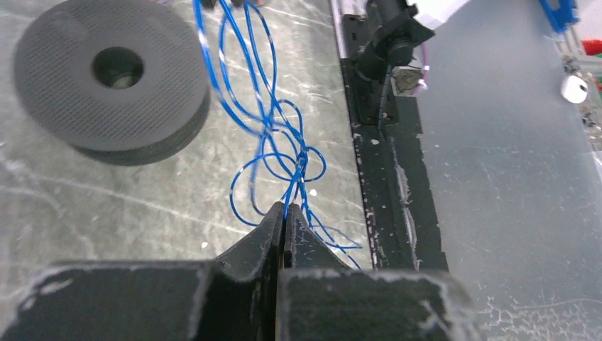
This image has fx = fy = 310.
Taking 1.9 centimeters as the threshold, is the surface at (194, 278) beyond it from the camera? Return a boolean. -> true
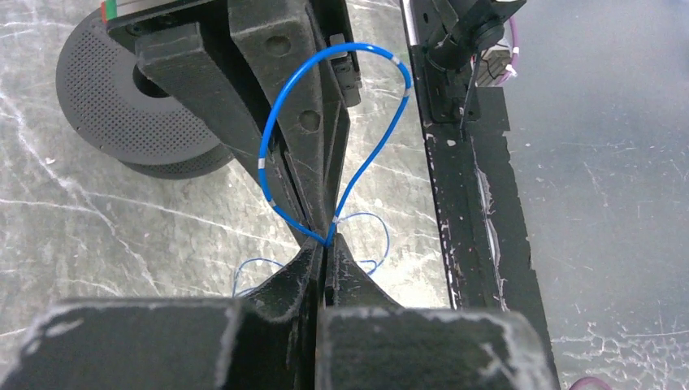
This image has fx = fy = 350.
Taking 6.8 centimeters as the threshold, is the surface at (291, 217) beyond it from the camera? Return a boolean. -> true
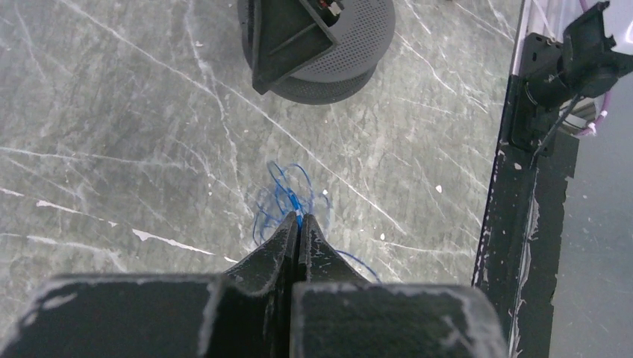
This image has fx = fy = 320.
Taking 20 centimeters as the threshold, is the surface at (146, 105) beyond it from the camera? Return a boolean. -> true
